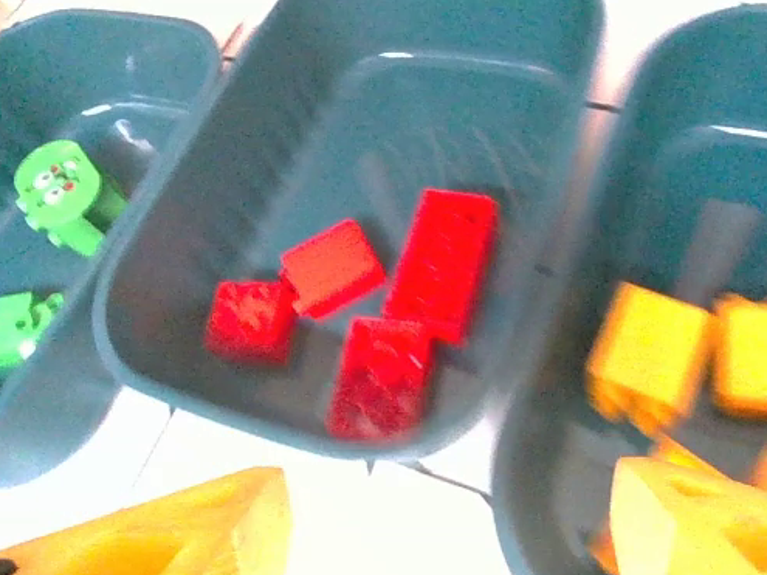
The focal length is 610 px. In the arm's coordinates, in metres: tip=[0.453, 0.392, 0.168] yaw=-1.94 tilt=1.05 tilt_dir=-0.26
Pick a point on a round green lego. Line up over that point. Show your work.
Round green lego: pixel (59, 189)
Where the gripper would land: (504, 566)
Gap right in the image ≈ -0.218 m
Gap up in the image ≈ 0.183 m
Image right, in the arm's axes = (cos(yaw), sin(yaw)) = (cos(-1.94), sin(-1.94)) = (-0.361, -0.933)
Image up, in the arm's axes = (-sin(yaw), cos(yaw)) = (0.933, -0.361)
Move = gap right · image right + gap up · image up = -0.218 · (-0.361, -0.933) + 0.183 · (0.933, -0.361) = (0.249, 0.137) m
Goal = tip + move = (0.453, 0.392) + (0.249, 0.137) = (0.702, 0.529) m
Length of the move = √(0.249² + 0.137²) = 0.284 m
Already lined up (within 0.02 m)? 0.284 ≥ 0.02, so no
